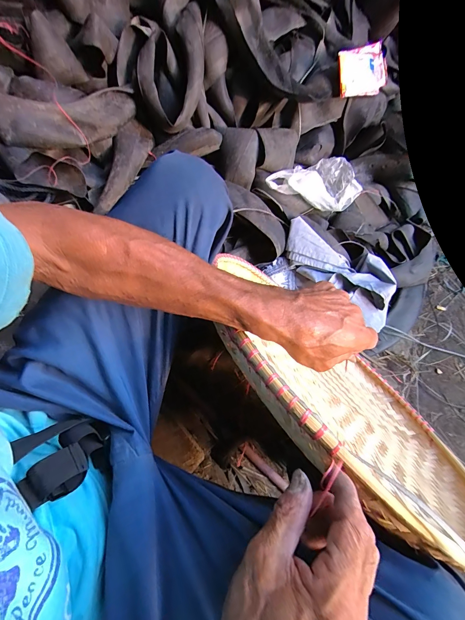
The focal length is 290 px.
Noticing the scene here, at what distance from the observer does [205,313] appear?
28.6 cm

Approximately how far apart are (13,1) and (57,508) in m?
0.935

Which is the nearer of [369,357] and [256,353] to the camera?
[256,353]

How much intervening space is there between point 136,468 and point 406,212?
2.947 feet

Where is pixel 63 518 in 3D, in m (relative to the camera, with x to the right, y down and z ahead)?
(-0.168, 0.207, 0.291)

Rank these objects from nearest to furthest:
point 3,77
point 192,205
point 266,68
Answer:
point 192,205
point 3,77
point 266,68

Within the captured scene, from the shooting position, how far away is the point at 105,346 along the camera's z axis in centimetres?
32.8

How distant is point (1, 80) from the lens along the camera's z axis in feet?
1.892

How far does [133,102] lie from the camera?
2.274 feet

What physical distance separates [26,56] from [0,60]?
47 mm

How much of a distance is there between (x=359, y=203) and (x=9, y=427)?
862 millimetres

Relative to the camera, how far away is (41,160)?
61.0 centimetres

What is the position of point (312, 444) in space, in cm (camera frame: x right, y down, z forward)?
(7.1, 12.0, 26.1)

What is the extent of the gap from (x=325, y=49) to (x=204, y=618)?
1.097m

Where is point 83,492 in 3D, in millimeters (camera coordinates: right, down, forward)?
(-158, 194, 312)

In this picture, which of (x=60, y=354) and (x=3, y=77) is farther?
(x=3, y=77)

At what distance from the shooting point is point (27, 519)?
0.774ft

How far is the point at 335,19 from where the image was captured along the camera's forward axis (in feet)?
2.381

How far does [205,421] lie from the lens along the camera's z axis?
0.630 metres

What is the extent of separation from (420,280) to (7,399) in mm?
897

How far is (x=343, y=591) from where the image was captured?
18.1 cm

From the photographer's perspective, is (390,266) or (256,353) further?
(390,266)

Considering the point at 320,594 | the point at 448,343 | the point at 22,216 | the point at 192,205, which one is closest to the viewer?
the point at 320,594
